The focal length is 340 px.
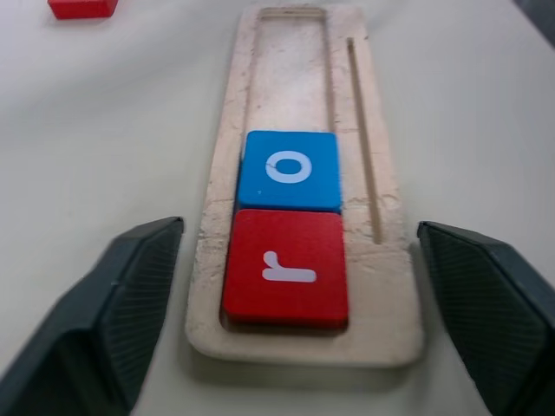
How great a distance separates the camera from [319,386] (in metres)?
0.082

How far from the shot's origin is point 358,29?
161 mm

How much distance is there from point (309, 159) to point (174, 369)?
0.069 m

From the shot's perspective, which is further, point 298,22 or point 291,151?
point 298,22

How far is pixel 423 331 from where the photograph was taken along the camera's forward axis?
0.089m

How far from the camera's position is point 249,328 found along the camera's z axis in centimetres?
8.2

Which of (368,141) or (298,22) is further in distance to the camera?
(298,22)

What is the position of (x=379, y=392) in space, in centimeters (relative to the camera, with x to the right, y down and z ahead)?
(2.6, 4.3, 8.1)

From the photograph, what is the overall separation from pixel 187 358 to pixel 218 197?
0.153ft

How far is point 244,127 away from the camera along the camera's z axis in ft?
0.411

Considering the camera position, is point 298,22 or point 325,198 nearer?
point 325,198

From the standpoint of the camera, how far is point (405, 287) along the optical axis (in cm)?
8.8

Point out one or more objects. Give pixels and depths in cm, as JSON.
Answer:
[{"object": "tray", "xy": [368, 119], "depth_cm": 12.4}]

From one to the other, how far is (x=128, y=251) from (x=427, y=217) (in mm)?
86

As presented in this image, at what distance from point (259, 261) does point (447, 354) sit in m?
0.054

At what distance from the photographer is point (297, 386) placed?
8.2 cm

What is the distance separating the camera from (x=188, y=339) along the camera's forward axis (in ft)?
0.266

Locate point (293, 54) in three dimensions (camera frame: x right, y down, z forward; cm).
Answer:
(1.0, -7.4, 15.5)
